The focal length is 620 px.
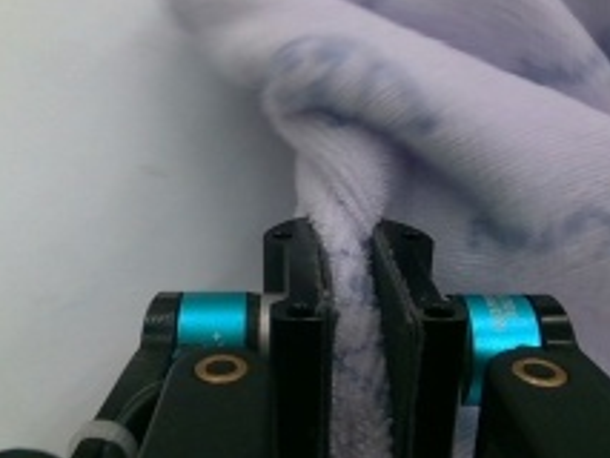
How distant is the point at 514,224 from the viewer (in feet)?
0.323

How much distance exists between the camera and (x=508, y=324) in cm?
8.1

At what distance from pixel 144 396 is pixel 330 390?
2.5cm

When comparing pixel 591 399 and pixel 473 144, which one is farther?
pixel 473 144

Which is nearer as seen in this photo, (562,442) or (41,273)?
(562,442)

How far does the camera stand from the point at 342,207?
0.333ft

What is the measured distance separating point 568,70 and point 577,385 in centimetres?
7.2

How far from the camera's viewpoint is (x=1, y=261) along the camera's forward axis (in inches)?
5.04

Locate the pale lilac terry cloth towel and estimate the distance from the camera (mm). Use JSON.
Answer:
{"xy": [591, 187], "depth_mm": 95}

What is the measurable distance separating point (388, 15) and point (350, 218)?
0.167 ft

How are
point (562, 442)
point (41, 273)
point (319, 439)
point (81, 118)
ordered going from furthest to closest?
point (81, 118)
point (41, 273)
point (319, 439)
point (562, 442)

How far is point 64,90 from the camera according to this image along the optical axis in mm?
153

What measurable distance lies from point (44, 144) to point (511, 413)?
4.75 inches

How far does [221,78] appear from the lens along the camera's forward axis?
162 mm

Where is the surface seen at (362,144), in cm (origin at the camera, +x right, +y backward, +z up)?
(0.9, -10.4, 1.4)

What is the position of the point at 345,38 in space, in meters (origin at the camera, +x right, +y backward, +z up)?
(0.006, -0.103, 0.031)

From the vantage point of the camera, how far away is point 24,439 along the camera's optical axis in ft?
0.365

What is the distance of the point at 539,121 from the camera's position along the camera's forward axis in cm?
9.7
